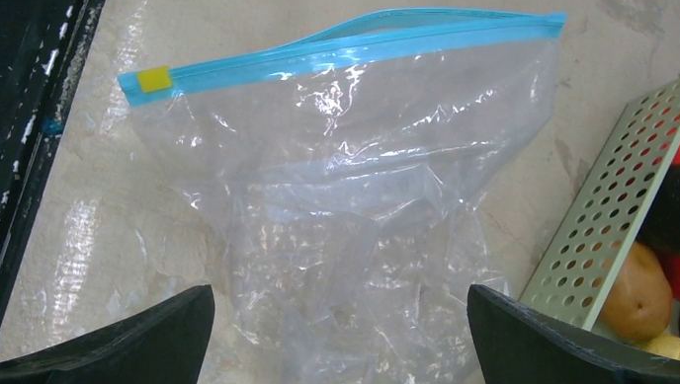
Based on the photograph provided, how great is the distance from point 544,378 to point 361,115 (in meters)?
0.156

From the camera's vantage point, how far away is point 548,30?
0.262 metres

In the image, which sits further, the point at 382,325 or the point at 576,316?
the point at 382,325

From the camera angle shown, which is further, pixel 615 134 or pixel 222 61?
pixel 615 134

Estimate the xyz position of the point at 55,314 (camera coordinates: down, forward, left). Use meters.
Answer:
(0.072, 0.253, 0.167)

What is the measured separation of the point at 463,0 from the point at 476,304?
1.009 feet

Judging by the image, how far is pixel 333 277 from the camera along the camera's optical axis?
29.4cm

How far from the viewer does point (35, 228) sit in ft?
0.844

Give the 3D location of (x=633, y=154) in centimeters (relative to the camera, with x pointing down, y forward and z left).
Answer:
(-2.9, 32.7, -22.8)

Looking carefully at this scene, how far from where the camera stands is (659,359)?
8.0cm

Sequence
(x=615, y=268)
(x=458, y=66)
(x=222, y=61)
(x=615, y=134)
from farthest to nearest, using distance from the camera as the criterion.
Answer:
1. (x=615, y=134)
2. (x=615, y=268)
3. (x=458, y=66)
4. (x=222, y=61)

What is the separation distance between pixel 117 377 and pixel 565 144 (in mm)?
376

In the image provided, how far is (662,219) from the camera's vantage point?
11.11 inches

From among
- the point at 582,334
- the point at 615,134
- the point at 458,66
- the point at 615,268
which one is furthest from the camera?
the point at 615,134

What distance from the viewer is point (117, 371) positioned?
84 millimetres

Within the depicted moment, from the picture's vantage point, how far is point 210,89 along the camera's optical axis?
0.684ft

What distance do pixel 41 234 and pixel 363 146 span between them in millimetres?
201

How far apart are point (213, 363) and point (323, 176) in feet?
0.472

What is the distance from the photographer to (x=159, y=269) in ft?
0.889

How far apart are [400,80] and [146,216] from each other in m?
0.179

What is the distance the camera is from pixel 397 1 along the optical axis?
0.345 metres

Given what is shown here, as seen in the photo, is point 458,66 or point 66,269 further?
point 66,269

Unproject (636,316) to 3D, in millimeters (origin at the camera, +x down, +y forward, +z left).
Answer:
(86, 291, -204)
